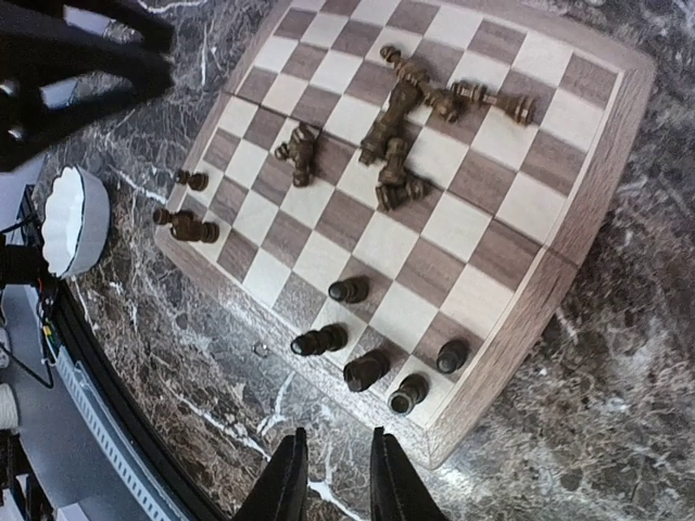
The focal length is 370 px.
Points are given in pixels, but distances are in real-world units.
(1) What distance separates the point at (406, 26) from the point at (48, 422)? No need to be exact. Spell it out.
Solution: twenty-nine inches
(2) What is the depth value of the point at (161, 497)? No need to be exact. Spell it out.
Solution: thirteen inches
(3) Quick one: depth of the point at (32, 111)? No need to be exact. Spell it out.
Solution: four inches
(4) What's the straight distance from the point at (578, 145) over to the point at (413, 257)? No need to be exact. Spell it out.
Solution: five inches
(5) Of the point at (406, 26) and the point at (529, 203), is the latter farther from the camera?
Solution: no
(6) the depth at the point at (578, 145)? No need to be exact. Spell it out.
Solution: seven inches
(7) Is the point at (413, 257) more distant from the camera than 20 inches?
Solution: no
